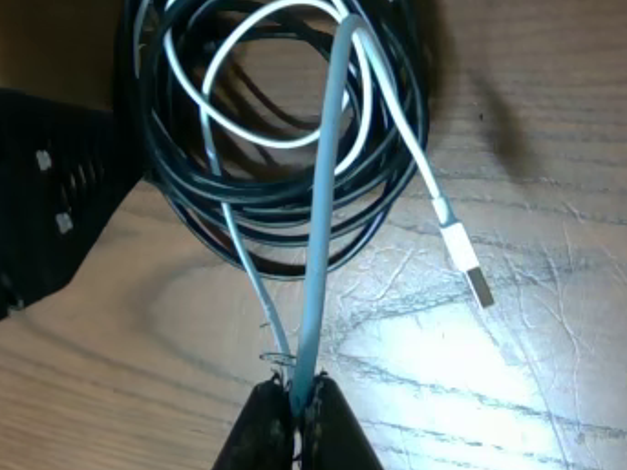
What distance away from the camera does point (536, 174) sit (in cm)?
20.6

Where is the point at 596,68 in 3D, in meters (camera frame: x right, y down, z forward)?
(0.090, -0.053, 0.191)

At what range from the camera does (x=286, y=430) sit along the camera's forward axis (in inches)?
3.02

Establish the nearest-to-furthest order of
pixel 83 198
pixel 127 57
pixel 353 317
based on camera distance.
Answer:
pixel 83 198, pixel 127 57, pixel 353 317

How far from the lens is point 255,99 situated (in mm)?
234

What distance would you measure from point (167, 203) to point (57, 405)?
0.147 m

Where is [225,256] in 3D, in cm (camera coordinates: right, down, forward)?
(-3.7, 0.9, 24.9)

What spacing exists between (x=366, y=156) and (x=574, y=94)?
70mm

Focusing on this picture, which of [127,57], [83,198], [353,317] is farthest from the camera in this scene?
[353,317]

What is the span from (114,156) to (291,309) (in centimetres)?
9.7

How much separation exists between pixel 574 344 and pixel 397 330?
6.4 cm

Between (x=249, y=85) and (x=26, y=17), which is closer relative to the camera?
(x=249, y=85)

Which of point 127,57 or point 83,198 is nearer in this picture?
point 83,198

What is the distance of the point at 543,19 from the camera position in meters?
0.192

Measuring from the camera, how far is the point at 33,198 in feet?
0.575

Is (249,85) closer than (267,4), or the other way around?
(267,4)

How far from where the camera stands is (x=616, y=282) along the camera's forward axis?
0.207 m

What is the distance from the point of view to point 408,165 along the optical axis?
0.209 metres

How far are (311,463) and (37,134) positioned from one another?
0.148 m

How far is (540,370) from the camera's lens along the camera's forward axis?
8.86 inches

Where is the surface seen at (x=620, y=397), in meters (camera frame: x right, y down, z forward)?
(0.109, 0.058, 0.218)

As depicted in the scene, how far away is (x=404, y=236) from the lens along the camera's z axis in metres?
0.228
